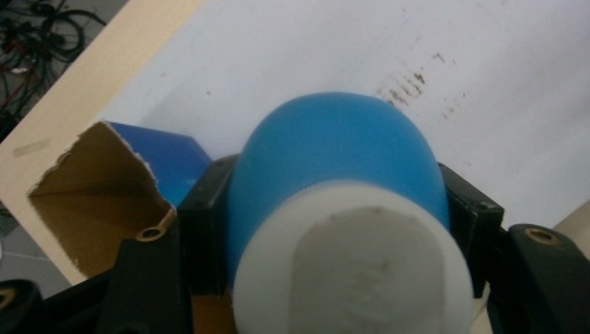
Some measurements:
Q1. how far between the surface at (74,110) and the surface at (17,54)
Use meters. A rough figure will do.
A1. Close to 1.04 m.

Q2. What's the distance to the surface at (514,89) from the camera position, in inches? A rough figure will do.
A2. It's about 14 in away.

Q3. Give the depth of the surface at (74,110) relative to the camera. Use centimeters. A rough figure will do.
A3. 44 cm, roughly.

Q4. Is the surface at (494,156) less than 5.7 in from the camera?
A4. No

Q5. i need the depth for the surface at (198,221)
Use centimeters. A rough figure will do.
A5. It's roughly 7 cm from the lens.

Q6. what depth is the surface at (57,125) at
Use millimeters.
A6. It's roughly 442 mm from the lens.

